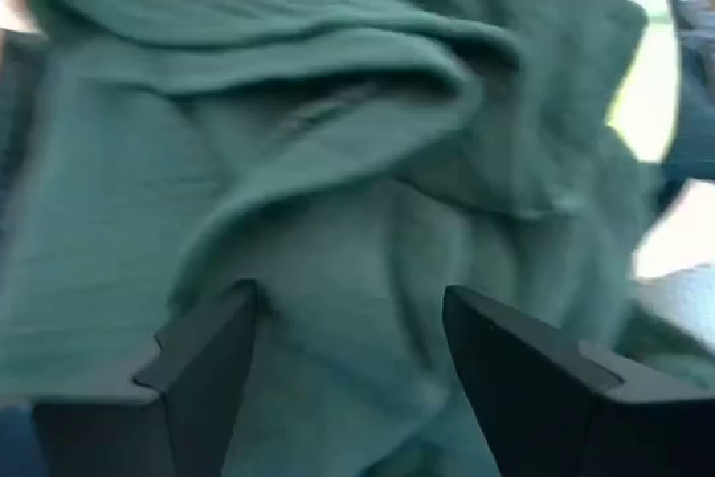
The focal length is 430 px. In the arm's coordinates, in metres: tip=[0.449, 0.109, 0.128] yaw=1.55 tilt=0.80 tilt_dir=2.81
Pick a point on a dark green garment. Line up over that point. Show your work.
Dark green garment: pixel (346, 239)
Spot straight below the gripper: (346, 313)
Gap right in the image ≈ -0.002 m
Gap up in the image ≈ 0.018 m
Image right, in the arm's axes = (cos(yaw), sin(yaw)) = (cos(1.55), sin(1.55)) = (0.021, 1.000)
Image up, in the arm's axes = (-sin(yaw), cos(yaw)) = (-1.000, 0.021)
Move = gap right · image right + gap up · image up = -0.002 · (0.021, 1.000) + 0.018 · (-1.000, 0.021) = (-0.018, -0.002) m
Goal = tip + move = (0.449, 0.109) + (-0.018, -0.002) = (0.431, 0.107) m
Length of the move = √((-0.018)² + (-0.002)²) = 0.018 m
Already lined up (within 0.02 m)? 0.018 < 0.02, so yes
